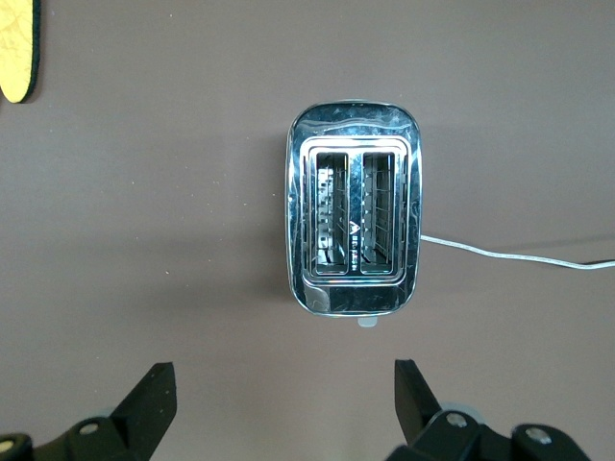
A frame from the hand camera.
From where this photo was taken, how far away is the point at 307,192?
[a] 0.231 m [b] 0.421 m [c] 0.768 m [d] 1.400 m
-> b
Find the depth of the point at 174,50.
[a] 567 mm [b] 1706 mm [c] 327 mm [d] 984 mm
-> a
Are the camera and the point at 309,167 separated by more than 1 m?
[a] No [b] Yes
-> a
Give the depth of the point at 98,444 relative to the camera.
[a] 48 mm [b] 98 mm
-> b
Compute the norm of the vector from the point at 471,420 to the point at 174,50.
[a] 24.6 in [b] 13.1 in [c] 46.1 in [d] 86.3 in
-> a
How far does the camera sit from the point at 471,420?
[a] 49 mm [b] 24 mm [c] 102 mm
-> c
